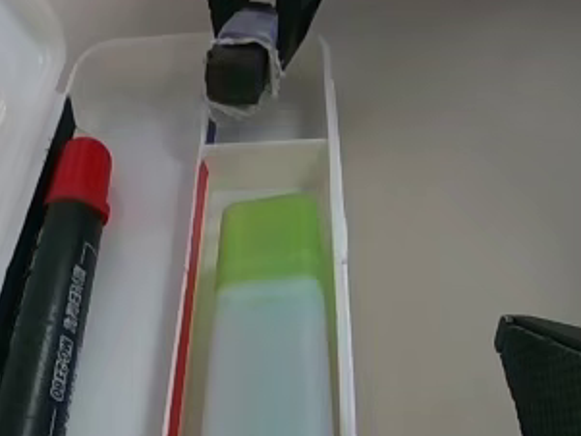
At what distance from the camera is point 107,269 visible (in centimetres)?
20.5

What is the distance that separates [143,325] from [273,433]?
60mm

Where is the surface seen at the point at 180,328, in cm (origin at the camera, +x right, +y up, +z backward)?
(-2.6, -2.7, -17.9)

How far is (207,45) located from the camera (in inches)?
10.04

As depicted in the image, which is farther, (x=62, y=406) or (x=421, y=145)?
(x=421, y=145)

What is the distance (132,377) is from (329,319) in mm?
50

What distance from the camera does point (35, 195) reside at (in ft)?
0.67

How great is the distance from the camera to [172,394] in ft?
0.55

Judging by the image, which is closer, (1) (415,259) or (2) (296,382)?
(2) (296,382)

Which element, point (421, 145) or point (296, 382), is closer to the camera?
point (296, 382)

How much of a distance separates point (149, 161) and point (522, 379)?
0.517 ft

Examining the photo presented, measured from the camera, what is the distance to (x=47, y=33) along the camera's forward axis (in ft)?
0.81

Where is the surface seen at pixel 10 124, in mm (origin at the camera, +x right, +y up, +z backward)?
(-82, 28, -217)

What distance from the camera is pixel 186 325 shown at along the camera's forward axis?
0.18 metres

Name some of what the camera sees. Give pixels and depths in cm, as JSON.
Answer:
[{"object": "red marker", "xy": [49, 338], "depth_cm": 16.8}, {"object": "pencil case", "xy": [340, 394], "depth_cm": 16.3}]

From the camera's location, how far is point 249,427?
5.70 inches

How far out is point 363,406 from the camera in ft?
0.58
